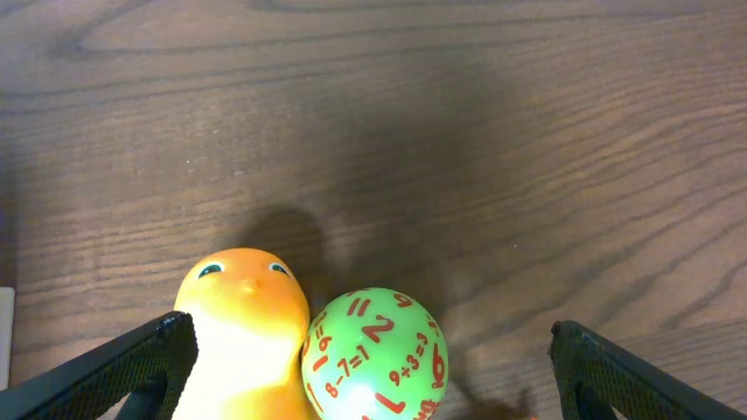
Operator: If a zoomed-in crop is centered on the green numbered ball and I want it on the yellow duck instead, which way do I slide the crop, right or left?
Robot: left
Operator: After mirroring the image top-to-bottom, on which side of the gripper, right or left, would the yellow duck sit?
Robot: left
